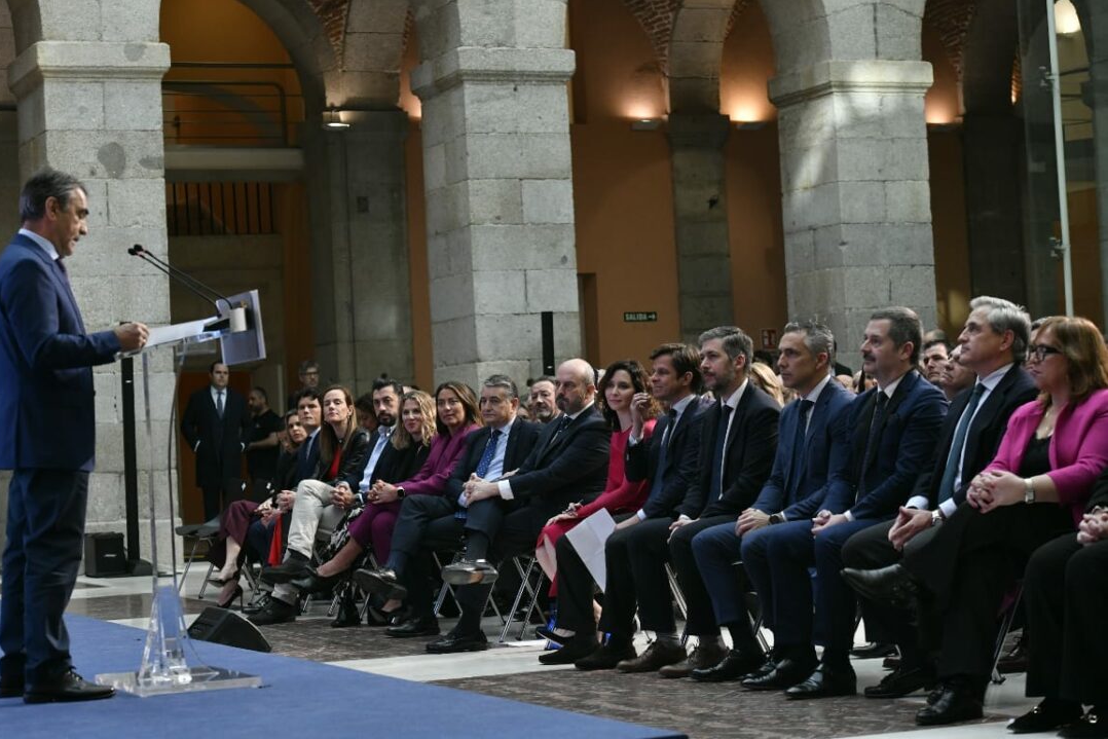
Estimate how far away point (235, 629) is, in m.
7.461
